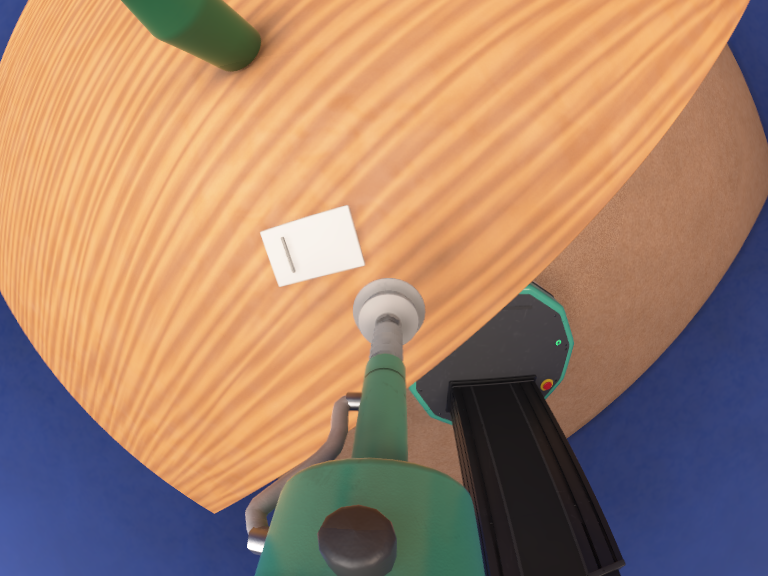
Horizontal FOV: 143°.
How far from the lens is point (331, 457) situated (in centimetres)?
8.6

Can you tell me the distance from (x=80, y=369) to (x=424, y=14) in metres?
0.722

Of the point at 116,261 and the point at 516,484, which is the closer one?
the point at 116,261

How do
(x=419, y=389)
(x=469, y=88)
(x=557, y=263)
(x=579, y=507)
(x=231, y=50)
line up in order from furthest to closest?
(x=557, y=263), (x=419, y=389), (x=579, y=507), (x=469, y=88), (x=231, y=50)

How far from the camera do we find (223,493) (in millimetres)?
435

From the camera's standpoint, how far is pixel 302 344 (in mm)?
301

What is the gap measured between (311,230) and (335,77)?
0.441 feet

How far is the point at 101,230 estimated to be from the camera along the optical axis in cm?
26.3

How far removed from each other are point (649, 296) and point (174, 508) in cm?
240.4

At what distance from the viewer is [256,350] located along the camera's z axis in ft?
1.007

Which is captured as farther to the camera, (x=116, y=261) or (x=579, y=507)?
(x=579, y=507)

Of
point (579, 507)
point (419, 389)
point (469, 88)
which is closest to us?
point (469, 88)

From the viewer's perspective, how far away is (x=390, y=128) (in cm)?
22.7

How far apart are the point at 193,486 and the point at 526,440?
0.767 metres

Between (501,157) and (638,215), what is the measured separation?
1165mm

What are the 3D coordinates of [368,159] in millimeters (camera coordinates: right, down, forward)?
(-13, -105, 237)

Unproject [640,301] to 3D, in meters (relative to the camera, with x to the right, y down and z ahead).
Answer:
(1.150, 0.061, 1.047)

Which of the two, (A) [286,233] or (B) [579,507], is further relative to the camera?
(B) [579,507]

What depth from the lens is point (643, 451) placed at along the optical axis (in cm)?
91.6

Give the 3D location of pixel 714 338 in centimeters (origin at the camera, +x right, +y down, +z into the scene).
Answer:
(164.9, 25.2, 88.2)

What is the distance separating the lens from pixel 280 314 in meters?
0.290

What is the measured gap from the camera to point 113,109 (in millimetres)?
211

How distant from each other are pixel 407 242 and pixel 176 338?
0.291 m
